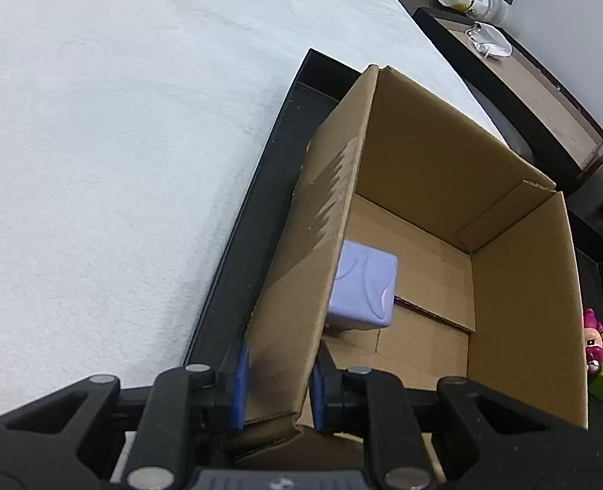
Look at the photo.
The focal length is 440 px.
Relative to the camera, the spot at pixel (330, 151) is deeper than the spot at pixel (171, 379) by 11.5cm.
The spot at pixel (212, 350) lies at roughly 20.6cm from the camera.
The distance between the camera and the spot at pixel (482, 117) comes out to 46.9cm.
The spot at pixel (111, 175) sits 23.1cm from the camera.
